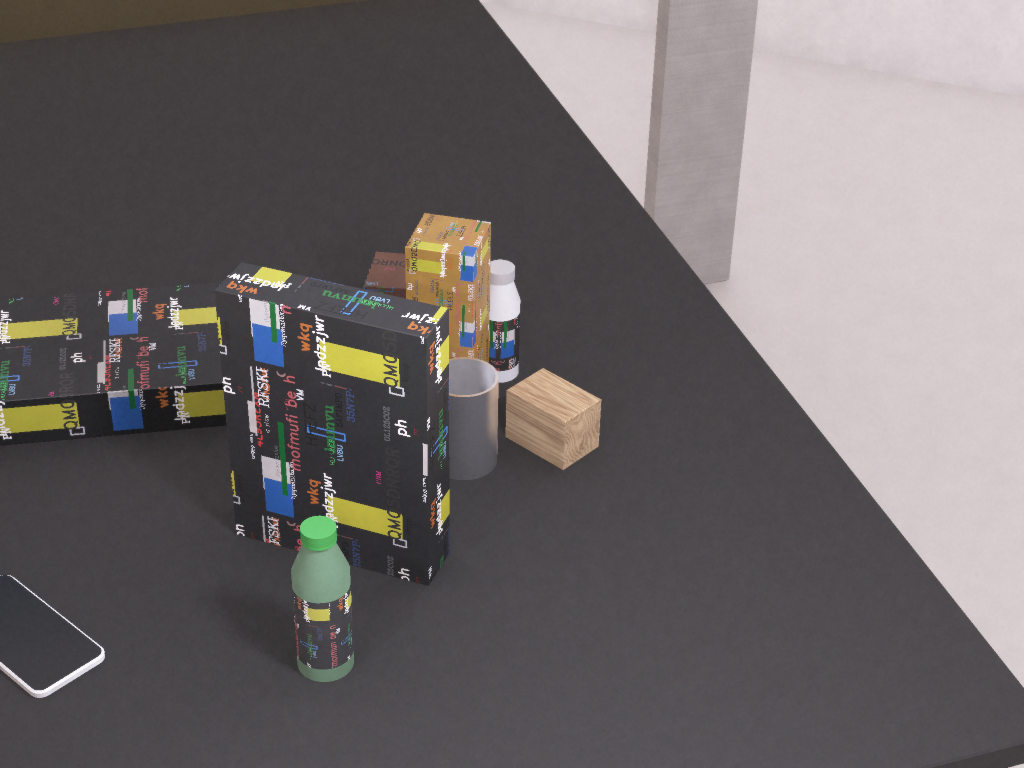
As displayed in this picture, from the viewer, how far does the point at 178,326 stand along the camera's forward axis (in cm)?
190.3

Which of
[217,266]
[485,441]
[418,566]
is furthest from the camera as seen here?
[217,266]

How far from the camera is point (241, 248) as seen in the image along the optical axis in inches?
84.30

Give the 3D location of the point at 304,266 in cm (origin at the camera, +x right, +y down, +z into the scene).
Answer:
(-24.4, -13.8, 211.1)

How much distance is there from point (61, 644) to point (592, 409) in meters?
0.562

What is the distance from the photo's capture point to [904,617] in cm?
163.5

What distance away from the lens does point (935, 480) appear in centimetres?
323.8

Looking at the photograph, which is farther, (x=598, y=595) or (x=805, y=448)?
(x=805, y=448)

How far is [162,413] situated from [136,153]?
24.12 inches

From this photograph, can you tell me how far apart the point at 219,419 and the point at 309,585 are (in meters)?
0.400

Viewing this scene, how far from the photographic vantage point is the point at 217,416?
184.4cm

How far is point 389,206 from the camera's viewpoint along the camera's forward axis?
2230 mm

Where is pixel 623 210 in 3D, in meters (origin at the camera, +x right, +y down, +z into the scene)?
(0.139, -0.216, 2.233)

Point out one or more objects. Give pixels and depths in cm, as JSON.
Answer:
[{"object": "block", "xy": [553, 418], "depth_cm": 177.8}, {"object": "box", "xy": [337, 417], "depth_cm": 158.3}]

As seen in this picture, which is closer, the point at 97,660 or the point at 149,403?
the point at 97,660

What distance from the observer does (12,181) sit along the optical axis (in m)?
2.263

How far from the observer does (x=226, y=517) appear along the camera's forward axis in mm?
1733

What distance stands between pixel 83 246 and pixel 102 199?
11.3cm
